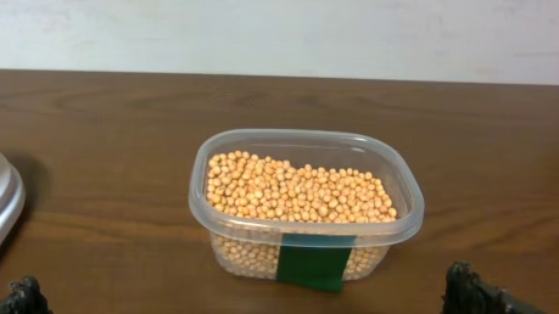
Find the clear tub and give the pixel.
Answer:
[314, 264]

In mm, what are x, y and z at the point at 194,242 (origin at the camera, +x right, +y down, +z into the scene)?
(-70, 71, 318)

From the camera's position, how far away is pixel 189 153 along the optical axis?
0.424 metres

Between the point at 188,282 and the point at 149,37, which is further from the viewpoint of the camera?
the point at 149,37

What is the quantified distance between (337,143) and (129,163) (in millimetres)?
215

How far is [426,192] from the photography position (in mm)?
403

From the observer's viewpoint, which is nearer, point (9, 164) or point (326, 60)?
point (9, 164)

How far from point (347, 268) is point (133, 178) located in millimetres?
225

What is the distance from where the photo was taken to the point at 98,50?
0.566 m

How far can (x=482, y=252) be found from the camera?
0.343 meters

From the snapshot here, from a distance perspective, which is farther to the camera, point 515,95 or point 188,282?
point 515,95

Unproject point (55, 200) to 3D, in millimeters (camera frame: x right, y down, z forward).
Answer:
(-207, 40, 343)

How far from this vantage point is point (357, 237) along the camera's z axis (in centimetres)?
24.7

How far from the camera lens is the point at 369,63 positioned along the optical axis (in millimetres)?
616

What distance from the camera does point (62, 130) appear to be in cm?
43.9

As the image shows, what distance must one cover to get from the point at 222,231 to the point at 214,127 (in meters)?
0.250

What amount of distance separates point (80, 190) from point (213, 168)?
0.507ft

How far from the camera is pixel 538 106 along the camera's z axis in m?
0.593
